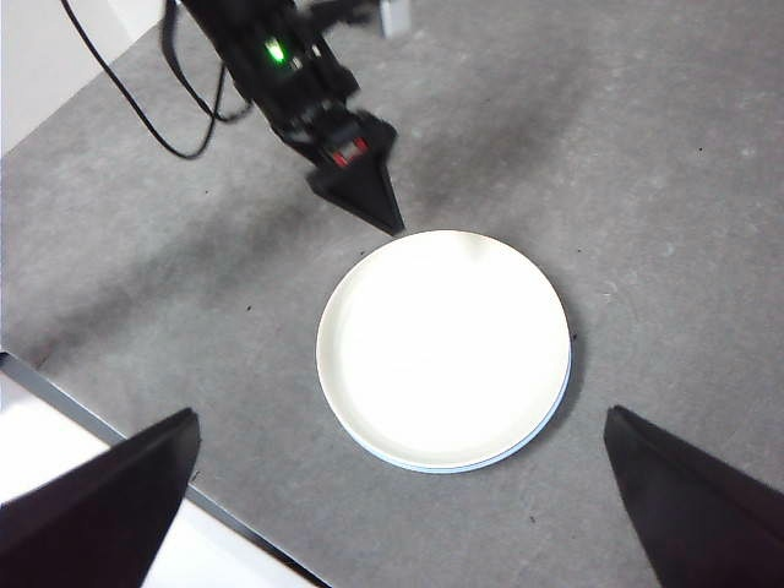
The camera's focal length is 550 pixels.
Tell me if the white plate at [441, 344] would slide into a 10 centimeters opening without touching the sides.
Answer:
no
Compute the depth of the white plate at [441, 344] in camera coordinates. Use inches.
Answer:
About 18 inches.
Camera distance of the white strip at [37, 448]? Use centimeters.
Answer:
49 centimeters, roughly.
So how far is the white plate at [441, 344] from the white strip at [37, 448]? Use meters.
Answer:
They're about 0.37 meters apart.
